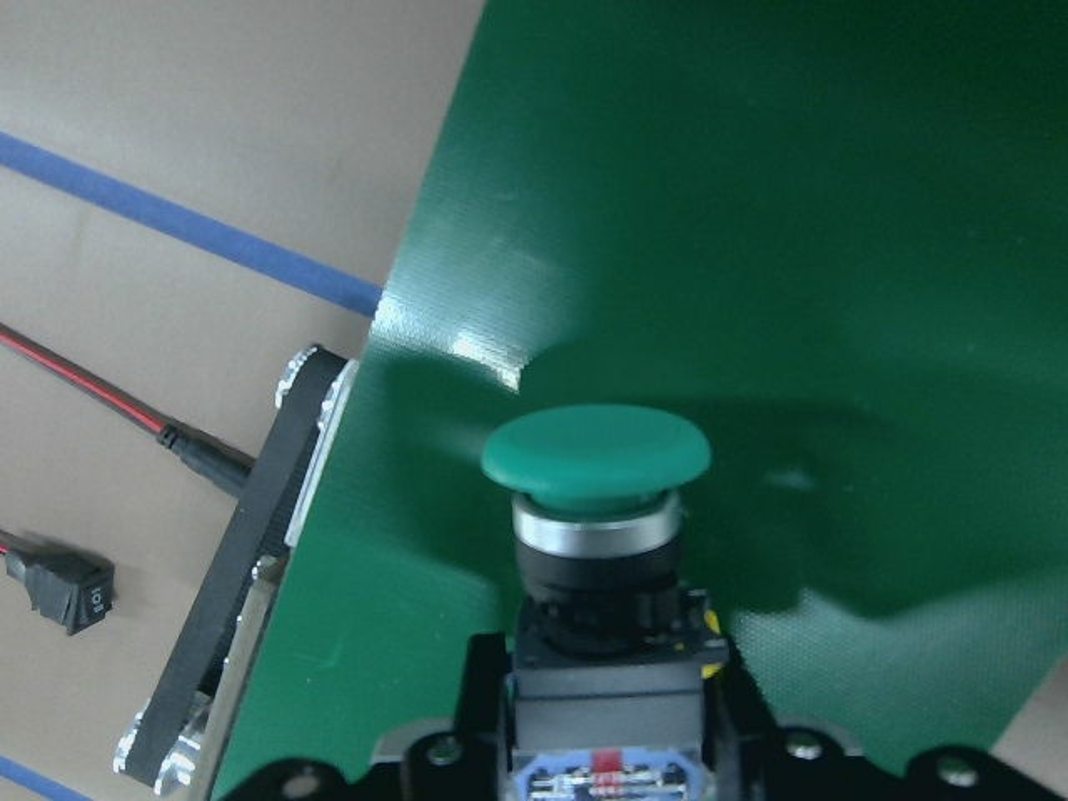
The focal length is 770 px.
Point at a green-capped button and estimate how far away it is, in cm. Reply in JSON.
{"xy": [598, 458], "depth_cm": 13.0}
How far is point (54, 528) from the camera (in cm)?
27.8
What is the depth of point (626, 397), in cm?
15.3
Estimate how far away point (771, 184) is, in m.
0.14
